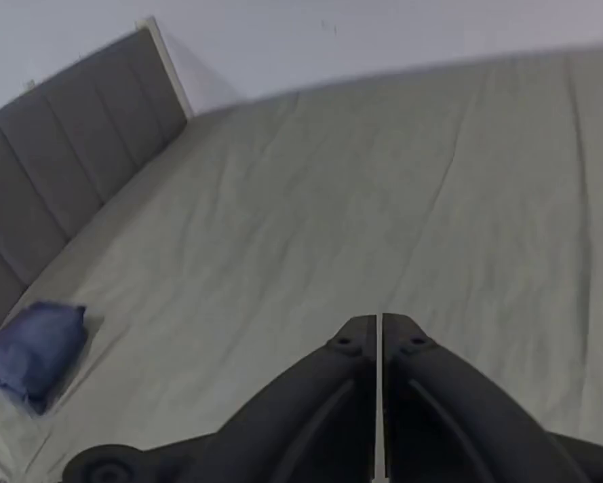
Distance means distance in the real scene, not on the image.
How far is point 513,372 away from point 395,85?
0.80m

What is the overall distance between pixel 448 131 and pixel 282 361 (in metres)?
0.50

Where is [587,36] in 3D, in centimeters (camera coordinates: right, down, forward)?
(76.8, -53.5, 73.4)

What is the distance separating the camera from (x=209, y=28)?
108.3cm

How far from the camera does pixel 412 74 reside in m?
0.93

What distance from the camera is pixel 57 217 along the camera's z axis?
852 millimetres

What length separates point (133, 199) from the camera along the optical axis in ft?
2.99

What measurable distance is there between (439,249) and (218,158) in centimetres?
61.6

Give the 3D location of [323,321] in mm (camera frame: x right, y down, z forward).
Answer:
(23, 95, 453)

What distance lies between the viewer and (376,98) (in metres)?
0.88

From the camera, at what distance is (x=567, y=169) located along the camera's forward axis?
46.7cm

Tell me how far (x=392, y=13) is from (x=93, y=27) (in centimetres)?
113.0

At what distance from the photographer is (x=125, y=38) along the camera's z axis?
1004mm

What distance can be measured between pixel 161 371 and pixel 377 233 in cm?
34.6

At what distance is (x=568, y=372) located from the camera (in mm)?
290

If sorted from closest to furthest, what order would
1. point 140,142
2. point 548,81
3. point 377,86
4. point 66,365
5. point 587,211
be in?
point 587,211 < point 66,365 < point 548,81 < point 377,86 < point 140,142

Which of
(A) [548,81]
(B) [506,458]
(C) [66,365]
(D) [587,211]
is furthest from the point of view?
(A) [548,81]

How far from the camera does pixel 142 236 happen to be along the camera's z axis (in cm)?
75.3

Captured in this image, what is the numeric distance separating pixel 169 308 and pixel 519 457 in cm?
56.7

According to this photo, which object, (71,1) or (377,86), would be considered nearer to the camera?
(377,86)

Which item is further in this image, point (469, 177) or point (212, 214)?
point (212, 214)

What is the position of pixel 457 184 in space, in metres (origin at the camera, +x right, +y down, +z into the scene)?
(0.233, -0.081, 0.540)

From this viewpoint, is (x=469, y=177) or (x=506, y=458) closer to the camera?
(x=506, y=458)
